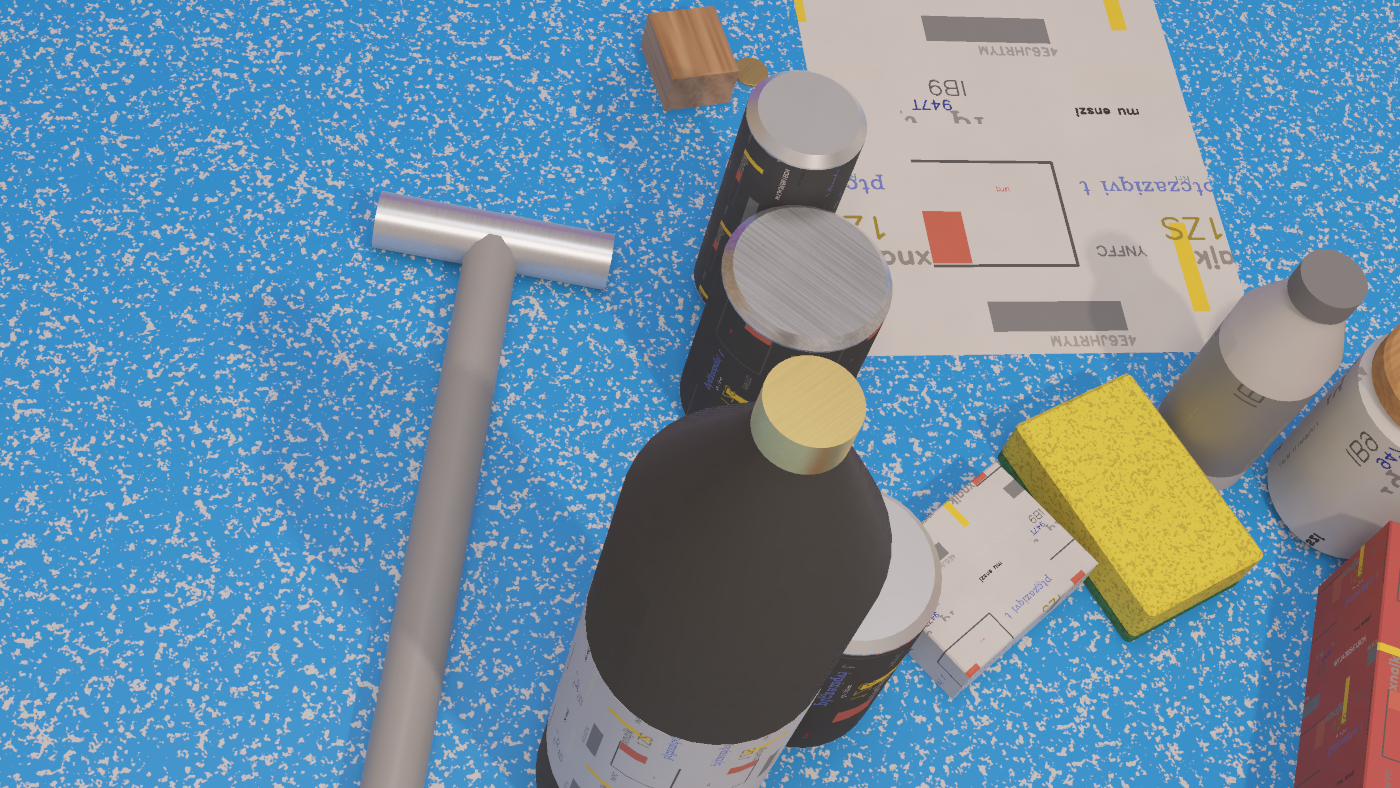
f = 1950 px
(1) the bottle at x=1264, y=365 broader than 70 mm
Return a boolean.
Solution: false
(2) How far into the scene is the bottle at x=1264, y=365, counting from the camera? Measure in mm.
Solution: 845
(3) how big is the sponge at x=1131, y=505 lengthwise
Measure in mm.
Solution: 110
